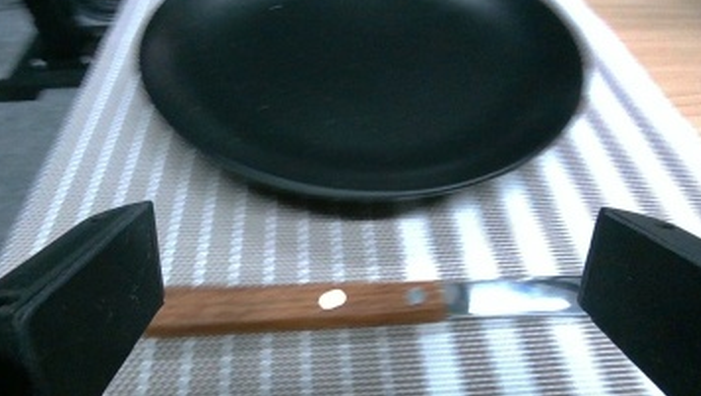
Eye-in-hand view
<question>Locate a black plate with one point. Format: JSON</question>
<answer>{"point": [361, 66]}</answer>
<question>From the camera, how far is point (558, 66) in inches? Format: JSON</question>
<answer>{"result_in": 8}</answer>
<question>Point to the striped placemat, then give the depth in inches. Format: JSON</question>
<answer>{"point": [209, 235], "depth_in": 6}</answer>
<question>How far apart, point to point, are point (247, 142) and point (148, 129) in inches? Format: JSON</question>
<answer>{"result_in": 2}</answer>
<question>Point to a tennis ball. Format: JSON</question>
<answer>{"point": null}</answer>
